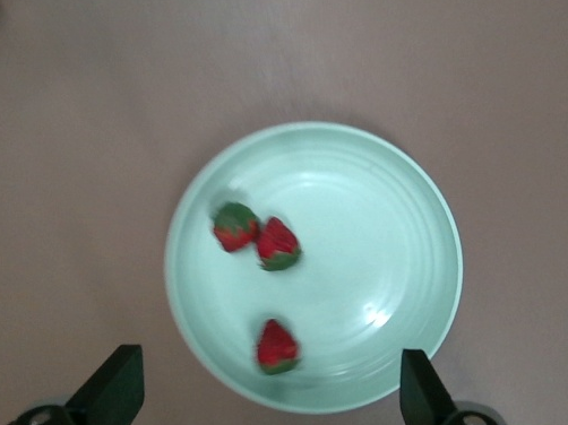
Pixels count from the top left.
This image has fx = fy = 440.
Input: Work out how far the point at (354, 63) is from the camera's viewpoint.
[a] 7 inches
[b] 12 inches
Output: b
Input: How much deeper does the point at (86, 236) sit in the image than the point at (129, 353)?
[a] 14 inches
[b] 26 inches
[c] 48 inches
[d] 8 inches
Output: d
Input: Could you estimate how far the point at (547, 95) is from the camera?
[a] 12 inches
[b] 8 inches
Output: a
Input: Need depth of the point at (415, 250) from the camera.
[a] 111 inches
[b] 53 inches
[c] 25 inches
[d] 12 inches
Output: d
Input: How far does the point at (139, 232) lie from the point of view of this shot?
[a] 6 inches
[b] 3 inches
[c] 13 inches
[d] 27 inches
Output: c
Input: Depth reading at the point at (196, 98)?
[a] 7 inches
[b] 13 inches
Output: b
